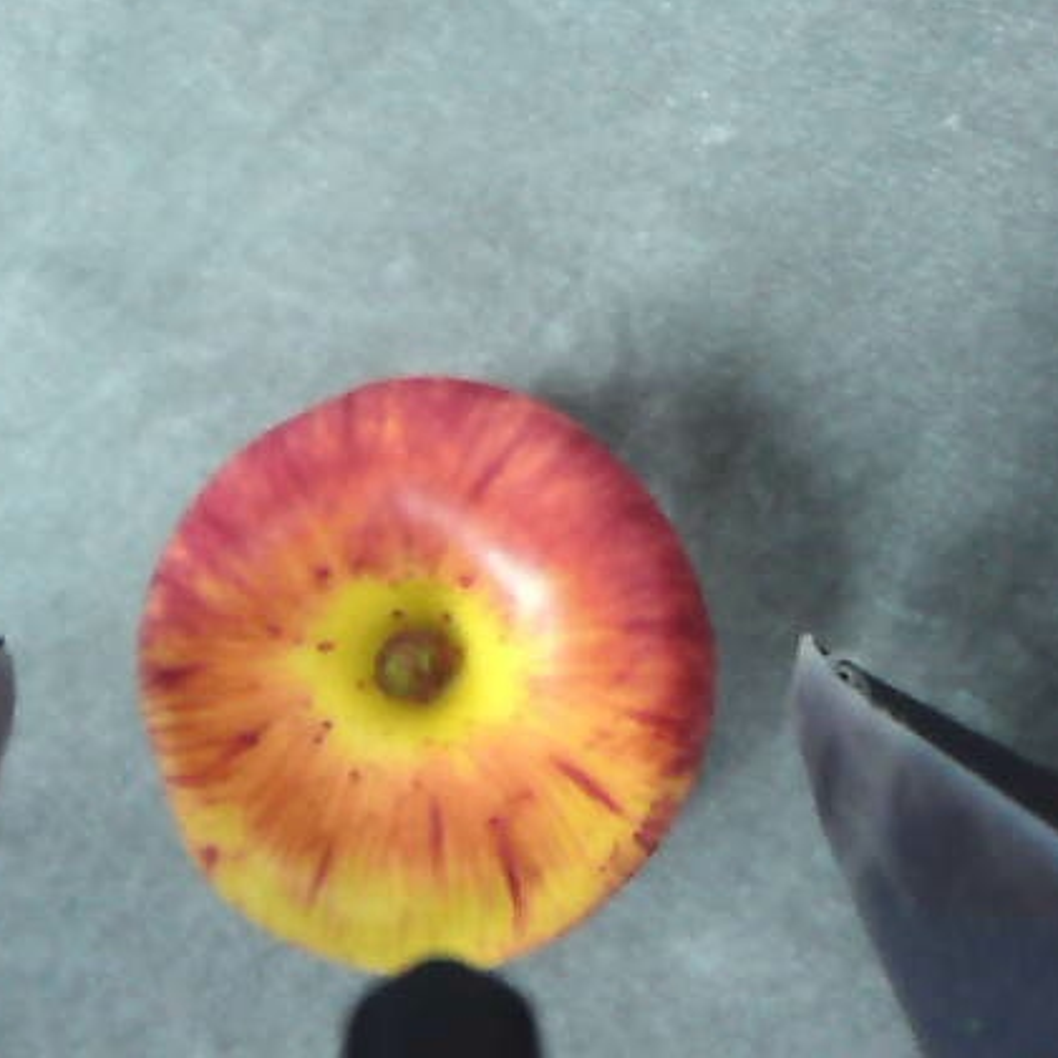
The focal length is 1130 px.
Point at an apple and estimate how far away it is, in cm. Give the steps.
Pixel: (426, 653)
Endpoints: (308, 412), (543, 941)
Apparent size = √((543 − 308)² + (941 − 412)²) = 579 px
Physical size ≈ 5.9 cm
Depth = focal length × physical size ÷ apparent size = 1130 × 5.9 ÷ 579 = 11.5 cm
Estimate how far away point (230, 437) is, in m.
0.195
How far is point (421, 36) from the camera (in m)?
0.203
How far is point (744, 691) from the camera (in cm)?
16.4
